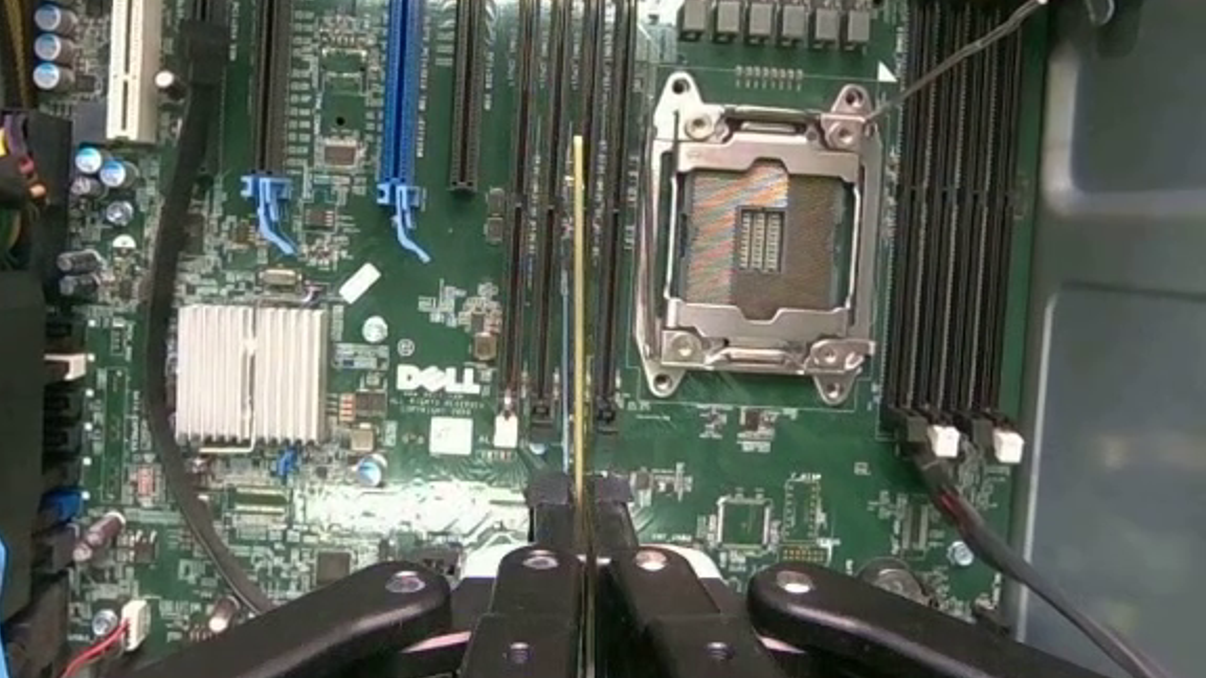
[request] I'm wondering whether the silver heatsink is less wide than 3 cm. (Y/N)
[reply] N
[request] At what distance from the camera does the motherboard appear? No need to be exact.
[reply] 26 cm
